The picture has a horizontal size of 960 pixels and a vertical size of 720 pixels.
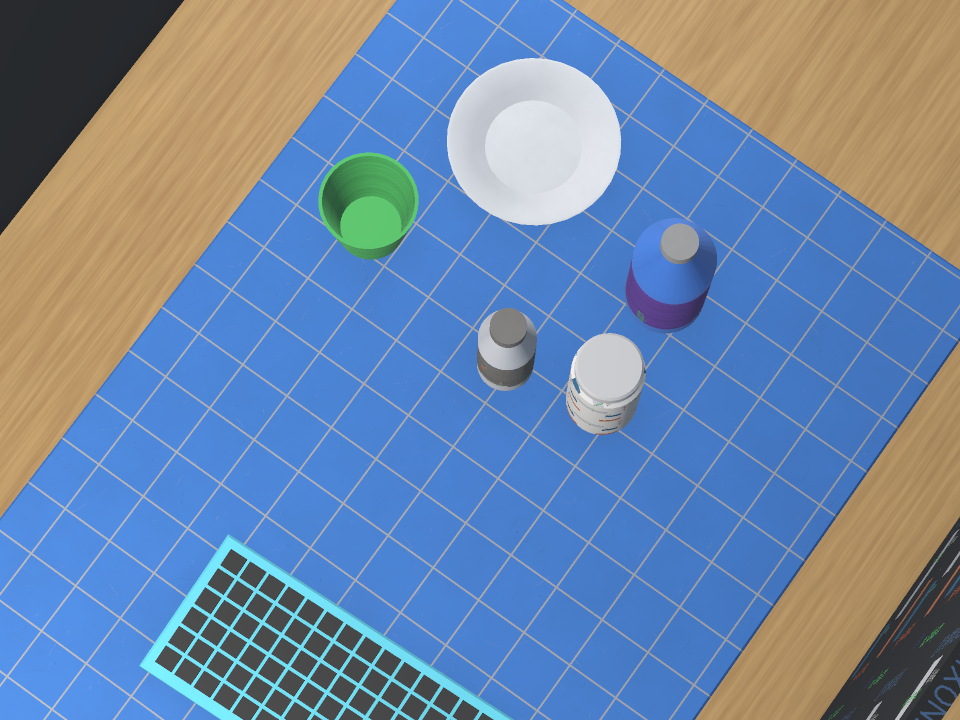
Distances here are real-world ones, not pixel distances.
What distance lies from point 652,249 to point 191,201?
3.182 feet

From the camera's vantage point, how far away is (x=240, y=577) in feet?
7.92

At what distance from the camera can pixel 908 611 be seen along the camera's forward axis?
9.364ft

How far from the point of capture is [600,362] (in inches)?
92.09

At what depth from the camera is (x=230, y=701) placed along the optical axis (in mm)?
2392

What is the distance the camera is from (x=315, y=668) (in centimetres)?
240.1

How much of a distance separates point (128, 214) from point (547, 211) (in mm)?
838

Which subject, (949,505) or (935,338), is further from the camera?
(949,505)

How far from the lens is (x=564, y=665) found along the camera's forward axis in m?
2.42

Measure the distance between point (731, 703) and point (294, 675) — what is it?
815 mm

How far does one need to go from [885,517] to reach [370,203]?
87.8cm

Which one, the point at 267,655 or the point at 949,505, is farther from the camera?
the point at 949,505

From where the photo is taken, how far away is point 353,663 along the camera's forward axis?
7.873ft

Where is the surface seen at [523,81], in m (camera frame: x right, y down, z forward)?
(0.037, -0.239, 2.517)

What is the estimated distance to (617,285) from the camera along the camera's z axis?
8.171 ft

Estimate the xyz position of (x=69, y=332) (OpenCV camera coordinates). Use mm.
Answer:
(-443, -30, 3171)

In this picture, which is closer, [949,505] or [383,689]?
[383,689]
